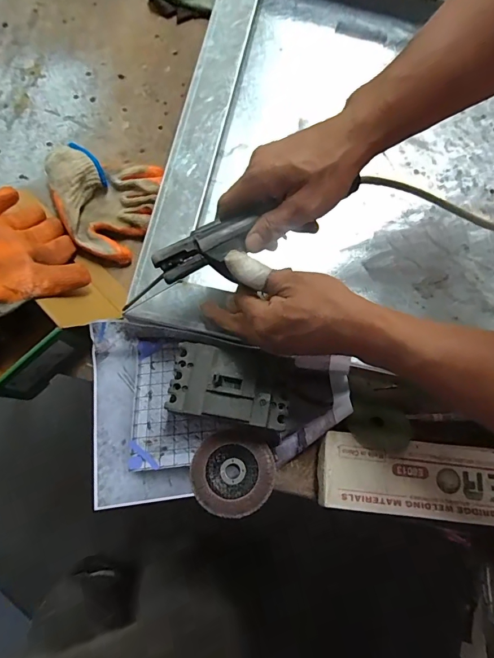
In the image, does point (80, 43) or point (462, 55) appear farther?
point (80, 43)

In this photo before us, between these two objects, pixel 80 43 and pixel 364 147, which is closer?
pixel 364 147

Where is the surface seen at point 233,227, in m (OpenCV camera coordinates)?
(-0.011, -0.087, 0.359)

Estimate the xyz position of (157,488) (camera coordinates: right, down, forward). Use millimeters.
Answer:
(-96, 176, 416)

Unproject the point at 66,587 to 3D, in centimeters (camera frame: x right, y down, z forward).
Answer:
(-40.7, 58.9, 85.5)

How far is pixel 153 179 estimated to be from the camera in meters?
0.533

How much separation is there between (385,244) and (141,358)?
343mm

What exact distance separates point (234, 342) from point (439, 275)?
0.972 ft

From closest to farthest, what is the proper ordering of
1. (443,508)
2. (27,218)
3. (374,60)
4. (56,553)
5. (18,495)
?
(443,508)
(27,218)
(374,60)
(56,553)
(18,495)

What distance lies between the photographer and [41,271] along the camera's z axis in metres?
0.441

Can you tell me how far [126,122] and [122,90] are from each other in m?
0.051

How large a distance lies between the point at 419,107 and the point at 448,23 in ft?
0.175

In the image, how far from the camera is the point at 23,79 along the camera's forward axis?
608 mm

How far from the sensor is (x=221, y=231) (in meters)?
0.358

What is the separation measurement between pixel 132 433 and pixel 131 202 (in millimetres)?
296

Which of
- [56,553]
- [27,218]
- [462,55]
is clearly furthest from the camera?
[56,553]

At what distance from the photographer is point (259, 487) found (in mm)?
411

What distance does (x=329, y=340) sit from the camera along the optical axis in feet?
1.095

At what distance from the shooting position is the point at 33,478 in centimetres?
116.8

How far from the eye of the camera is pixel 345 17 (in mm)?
617

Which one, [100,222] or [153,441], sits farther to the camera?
[100,222]

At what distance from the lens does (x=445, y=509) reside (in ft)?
1.290

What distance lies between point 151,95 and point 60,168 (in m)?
0.178
